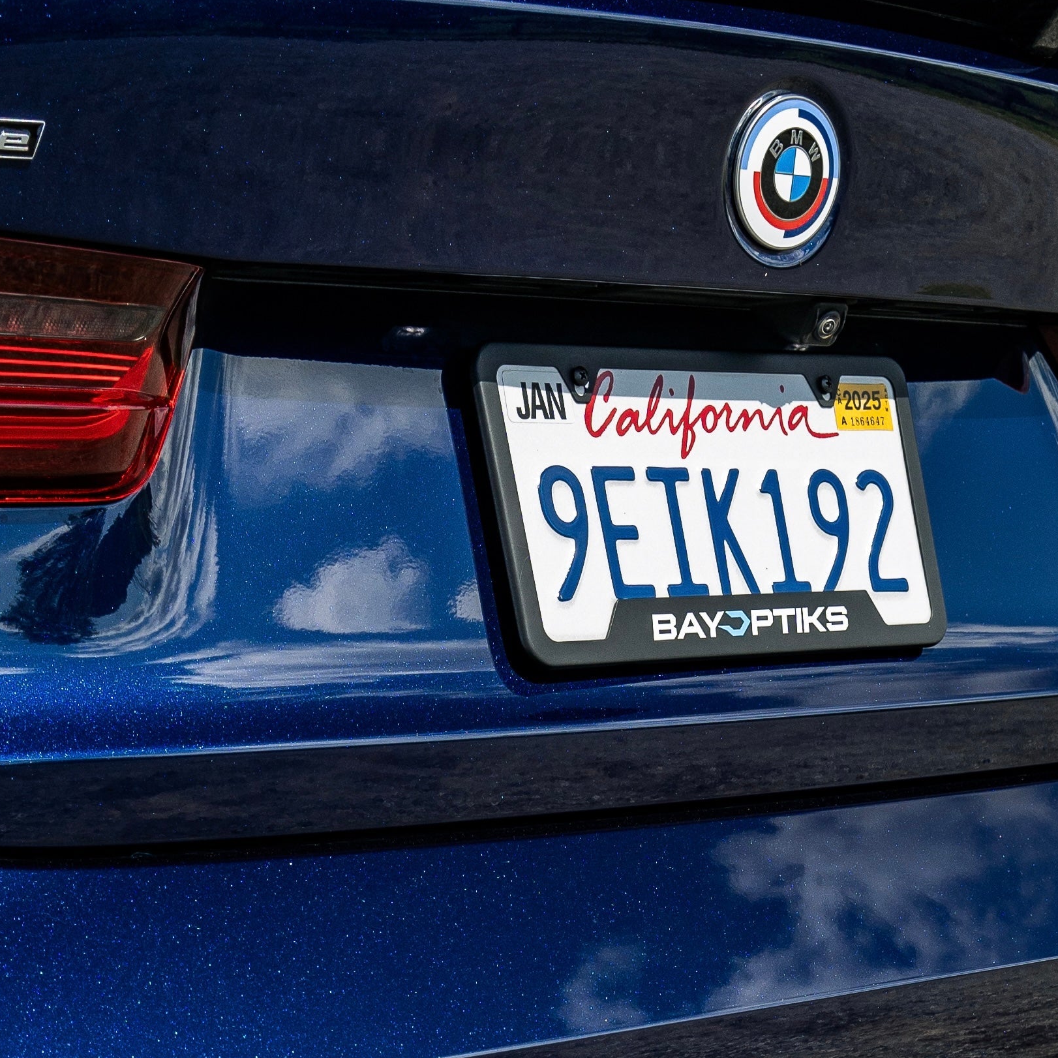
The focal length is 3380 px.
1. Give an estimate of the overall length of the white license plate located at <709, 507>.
0.3 m
